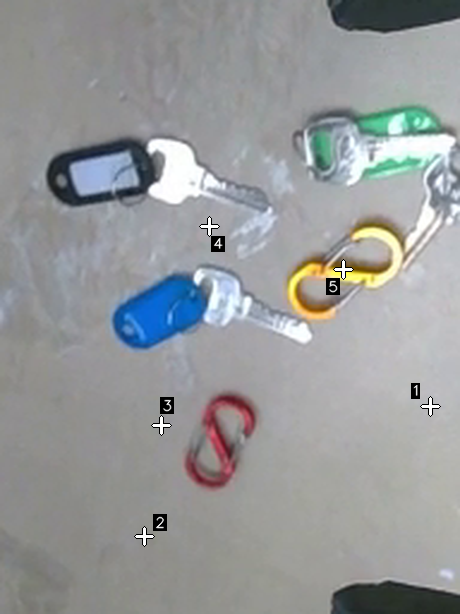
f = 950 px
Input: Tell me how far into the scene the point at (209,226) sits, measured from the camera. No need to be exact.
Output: 38 cm
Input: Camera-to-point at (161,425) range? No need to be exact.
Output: 43 cm
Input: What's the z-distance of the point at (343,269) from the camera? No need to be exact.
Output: 36 cm
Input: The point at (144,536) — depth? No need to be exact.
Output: 47 cm
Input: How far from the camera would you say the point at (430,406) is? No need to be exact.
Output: 38 cm
